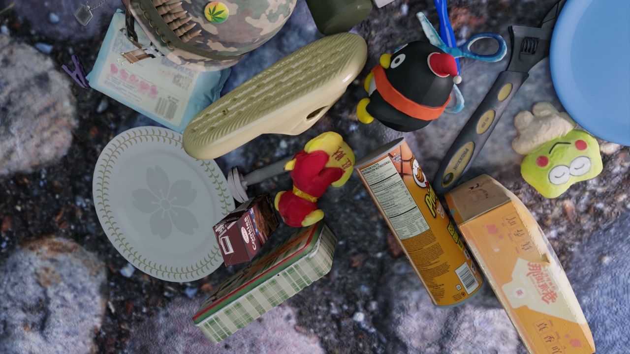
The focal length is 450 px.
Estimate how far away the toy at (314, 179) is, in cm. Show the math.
Opposite edges: (341, 135), (284, 222)
Real size across the line of sight: about 13.6 cm
Size in pixels = sqrt((341 - 284)^2 + (222 - 135)^2) = 104 px
Depth = focal length * real size / size in pixels = 450 * 13.6 / 104 = 58.8 cm
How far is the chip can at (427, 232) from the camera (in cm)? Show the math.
Opposite edges: (376, 149), (465, 301)
Real size across the line of sight: about 22.9 cm
Size in pixels = sqrt((465 - 376)^2 + (301 - 149)^2) = 176 px
Depth = focal length * real size / size in pixels = 450 * 22.9 / 176 = 58.6 cm
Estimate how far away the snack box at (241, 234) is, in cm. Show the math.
Opposite edges: (216, 240), (278, 220)
Real size across the line of sight: about 8.6 cm
Size in pixels = sqrt((278 - 216)^2 + (240 - 220)^2) = 65 px
Depth = focal length * real size / size in pixels = 450 * 8.6 / 65 = 59.5 cm
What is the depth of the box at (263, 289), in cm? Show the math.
Opposite edges: (198, 327), (335, 236)
Real size across the line of sight: about 22.7 cm
Size in pixels = sqrt((335 - 198)^2 + (327 - 236)^2) = 164 px
Depth = focal length * real size / size in pixels = 450 * 22.7 / 164 = 62.3 cm
